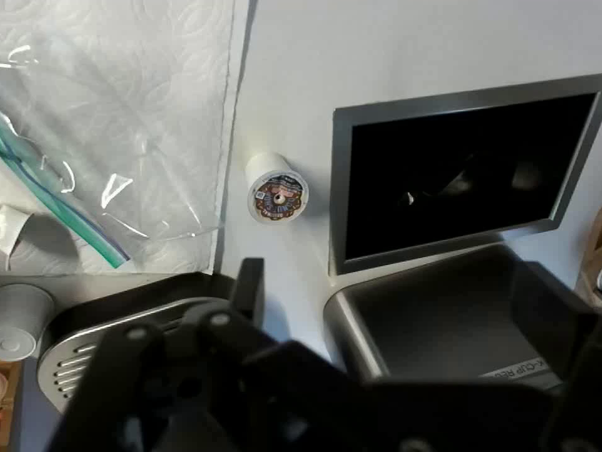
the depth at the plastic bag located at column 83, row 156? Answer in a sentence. From where the picture was taken, the plastic bag located at column 83, row 156 is about 33.8 cm away.
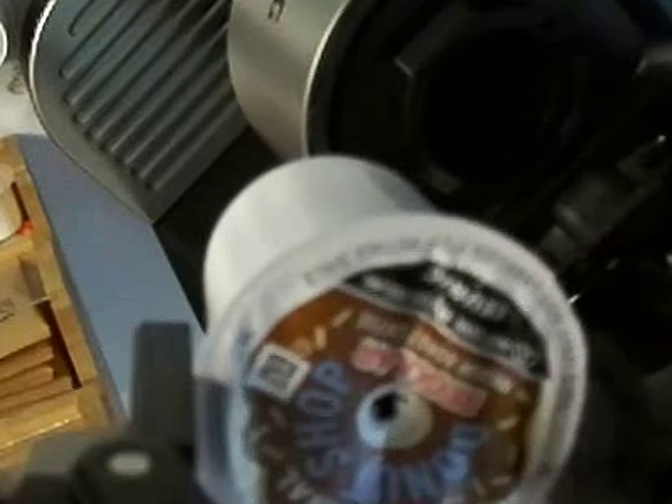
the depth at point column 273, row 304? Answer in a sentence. From where the picture was taken, point column 273, row 304 is about 14.8 cm away.
